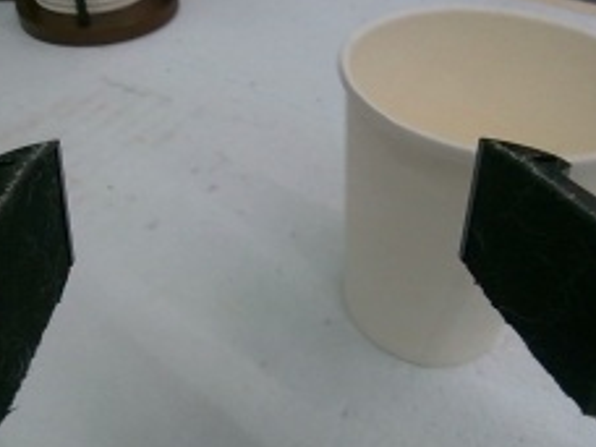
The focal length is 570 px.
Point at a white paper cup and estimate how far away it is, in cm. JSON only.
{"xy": [458, 77], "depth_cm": 16.8}
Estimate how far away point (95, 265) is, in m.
0.21
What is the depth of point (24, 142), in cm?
27.4
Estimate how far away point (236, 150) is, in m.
0.27
